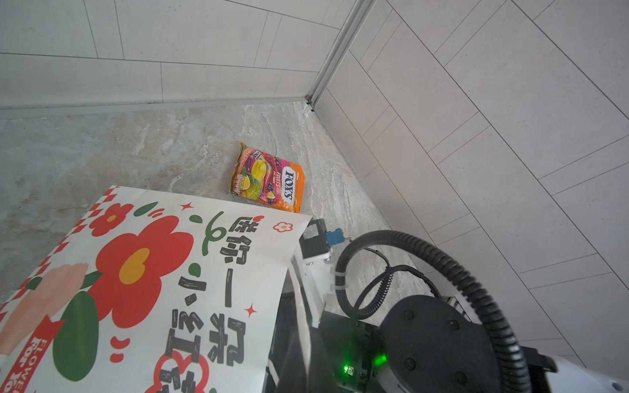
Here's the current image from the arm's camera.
If you measured from the camera, would the spot at (x=142, y=179) or the spot at (x=463, y=137) be closer?

spot at (x=142, y=179)

Identify whichever of the spot at (x=77, y=238) and the spot at (x=53, y=123) lies farther from the camera.

spot at (x=53, y=123)

I need to know which of the spot at (x=201, y=361) and the spot at (x=166, y=150) is farther from the camera.

spot at (x=166, y=150)

Depth estimate for the spot at (x=210, y=54), please. (Unit: m)

0.510

Between the spot at (x=210, y=54) and the spot at (x=77, y=238), what's the distance (m)?

0.450

